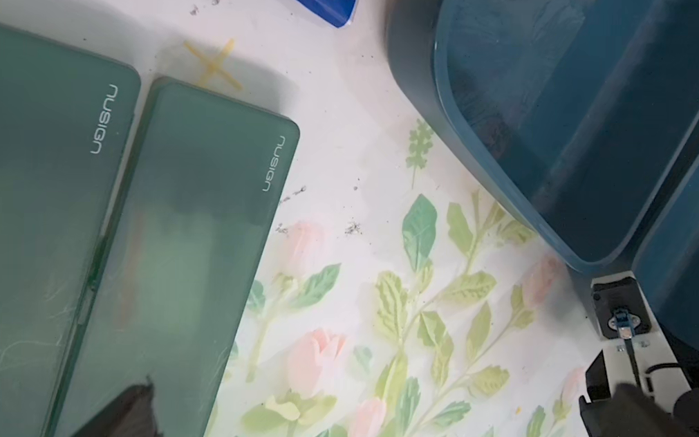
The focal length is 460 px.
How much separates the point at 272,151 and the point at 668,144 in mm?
304

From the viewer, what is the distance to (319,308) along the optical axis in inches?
11.85

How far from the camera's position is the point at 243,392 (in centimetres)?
29.5

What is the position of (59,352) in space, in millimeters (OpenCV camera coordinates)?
(-117, 49, 210)

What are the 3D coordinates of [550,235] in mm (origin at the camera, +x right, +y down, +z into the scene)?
(122, 8, 276)

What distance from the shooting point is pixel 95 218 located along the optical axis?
0.651ft

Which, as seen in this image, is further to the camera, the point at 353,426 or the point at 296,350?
the point at 353,426

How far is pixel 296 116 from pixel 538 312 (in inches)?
11.75

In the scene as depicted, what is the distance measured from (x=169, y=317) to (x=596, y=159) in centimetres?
32.7

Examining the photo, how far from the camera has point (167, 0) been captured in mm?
203

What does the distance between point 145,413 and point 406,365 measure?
0.916 feet

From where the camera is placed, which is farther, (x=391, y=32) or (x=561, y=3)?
(x=561, y=3)

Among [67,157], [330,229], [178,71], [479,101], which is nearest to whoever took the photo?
[67,157]

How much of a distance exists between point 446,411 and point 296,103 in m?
0.28

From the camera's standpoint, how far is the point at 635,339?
32.5cm

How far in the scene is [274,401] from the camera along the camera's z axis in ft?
1.01

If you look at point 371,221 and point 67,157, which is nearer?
point 67,157

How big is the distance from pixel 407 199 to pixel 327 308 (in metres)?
0.08

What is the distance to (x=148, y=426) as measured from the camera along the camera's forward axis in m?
0.10

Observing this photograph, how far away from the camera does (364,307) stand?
0.32 metres

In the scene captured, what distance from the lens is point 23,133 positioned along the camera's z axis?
0.18m

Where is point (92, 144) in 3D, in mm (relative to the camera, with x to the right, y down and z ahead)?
(-99, -29, 188)

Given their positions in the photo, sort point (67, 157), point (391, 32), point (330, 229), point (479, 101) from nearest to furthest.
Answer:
point (67, 157)
point (391, 32)
point (330, 229)
point (479, 101)
